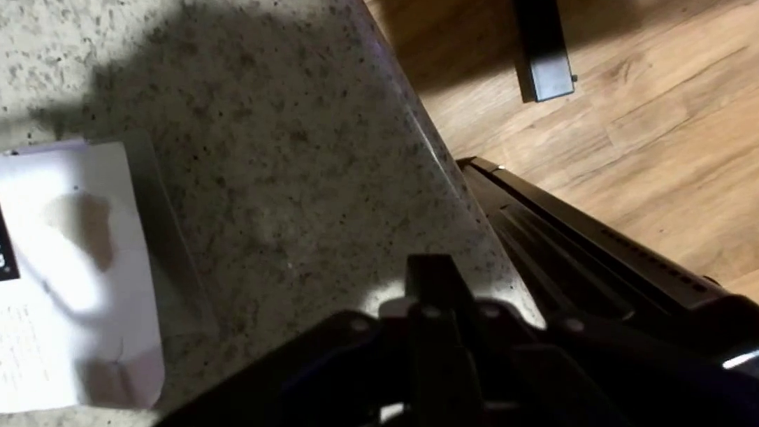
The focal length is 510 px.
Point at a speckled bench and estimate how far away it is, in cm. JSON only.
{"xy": [276, 209], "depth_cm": 27.6}
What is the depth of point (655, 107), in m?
1.056
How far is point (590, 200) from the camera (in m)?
1.107
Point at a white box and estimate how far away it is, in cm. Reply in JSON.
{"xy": [24, 342], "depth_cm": 24.4}
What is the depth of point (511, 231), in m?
0.505
